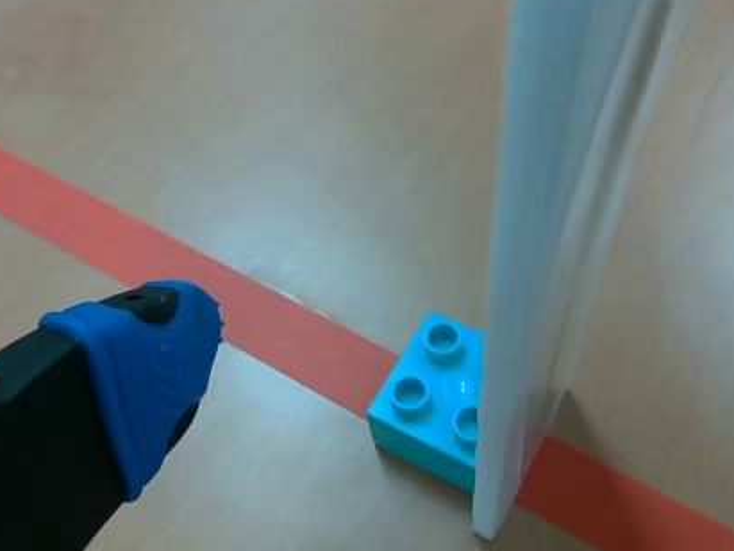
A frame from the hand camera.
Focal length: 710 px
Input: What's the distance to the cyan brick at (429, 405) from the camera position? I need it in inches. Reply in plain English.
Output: Measured from the camera, the cyan brick at (429, 405) is 6.2 inches away.
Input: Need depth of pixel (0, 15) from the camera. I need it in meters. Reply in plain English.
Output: In camera coordinates, pixel (0, 15) has a depth of 0.258 meters.
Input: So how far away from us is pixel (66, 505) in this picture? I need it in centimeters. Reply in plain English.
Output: From the viewpoint of this photo, pixel (66, 505) is 8.7 centimeters away.
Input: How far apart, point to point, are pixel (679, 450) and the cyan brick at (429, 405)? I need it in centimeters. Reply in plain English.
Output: The actual distance between pixel (679, 450) and the cyan brick at (429, 405) is close to 6.2 centimeters.
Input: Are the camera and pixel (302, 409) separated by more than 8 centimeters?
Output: yes
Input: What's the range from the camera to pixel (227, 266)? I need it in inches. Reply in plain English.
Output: The depth of pixel (227, 266) is 7.8 inches.
